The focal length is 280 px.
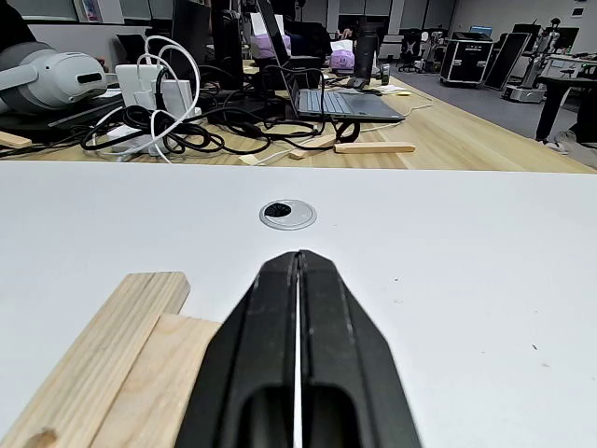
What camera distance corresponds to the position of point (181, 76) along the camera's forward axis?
50.3cm

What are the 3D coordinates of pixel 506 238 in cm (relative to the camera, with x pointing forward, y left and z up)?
(25.3, -18.5, 0.1)

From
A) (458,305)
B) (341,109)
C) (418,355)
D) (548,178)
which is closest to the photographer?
(418,355)

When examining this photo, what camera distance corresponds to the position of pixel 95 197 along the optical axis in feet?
0.983

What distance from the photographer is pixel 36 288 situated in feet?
0.637

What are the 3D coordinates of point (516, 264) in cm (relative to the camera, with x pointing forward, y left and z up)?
(22.4, -17.3, -1.9)

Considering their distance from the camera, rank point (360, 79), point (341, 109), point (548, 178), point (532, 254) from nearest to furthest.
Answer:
point (532, 254) < point (548, 178) < point (341, 109) < point (360, 79)

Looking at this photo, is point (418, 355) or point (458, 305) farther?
point (458, 305)

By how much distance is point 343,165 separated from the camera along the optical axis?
0.416 meters

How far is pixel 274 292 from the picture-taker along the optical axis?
2.86 inches

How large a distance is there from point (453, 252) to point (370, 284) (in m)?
0.086

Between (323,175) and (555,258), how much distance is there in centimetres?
24.0

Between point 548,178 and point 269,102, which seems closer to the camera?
point 548,178

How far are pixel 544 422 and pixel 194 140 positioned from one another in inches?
20.06

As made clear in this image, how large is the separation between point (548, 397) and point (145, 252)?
0.273m

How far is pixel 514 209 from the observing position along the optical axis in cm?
29.6

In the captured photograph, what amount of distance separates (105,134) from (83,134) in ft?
0.115

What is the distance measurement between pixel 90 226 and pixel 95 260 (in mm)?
56

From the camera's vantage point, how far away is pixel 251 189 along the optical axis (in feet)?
1.058

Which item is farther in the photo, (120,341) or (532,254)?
(532,254)

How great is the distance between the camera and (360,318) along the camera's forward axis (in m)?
0.066

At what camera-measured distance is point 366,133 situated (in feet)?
1.800

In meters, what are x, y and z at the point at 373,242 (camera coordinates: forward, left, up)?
(0.247, -0.066, -0.002)
